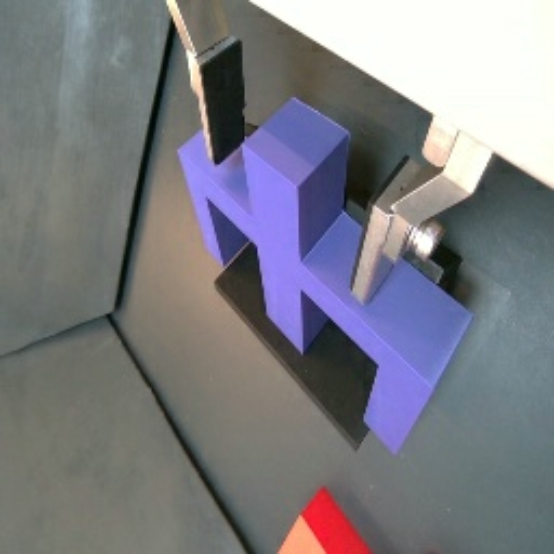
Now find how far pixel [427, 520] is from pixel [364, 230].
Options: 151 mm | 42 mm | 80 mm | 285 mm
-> 151 mm
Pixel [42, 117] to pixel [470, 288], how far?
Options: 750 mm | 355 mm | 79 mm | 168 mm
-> 355 mm
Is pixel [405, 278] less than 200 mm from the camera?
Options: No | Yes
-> Yes
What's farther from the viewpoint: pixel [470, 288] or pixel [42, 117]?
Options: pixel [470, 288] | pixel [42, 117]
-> pixel [42, 117]
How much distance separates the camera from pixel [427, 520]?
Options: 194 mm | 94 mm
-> 194 mm
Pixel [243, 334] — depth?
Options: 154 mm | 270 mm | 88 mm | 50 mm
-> 270 mm
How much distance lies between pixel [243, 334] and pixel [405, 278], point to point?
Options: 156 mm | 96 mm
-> 156 mm
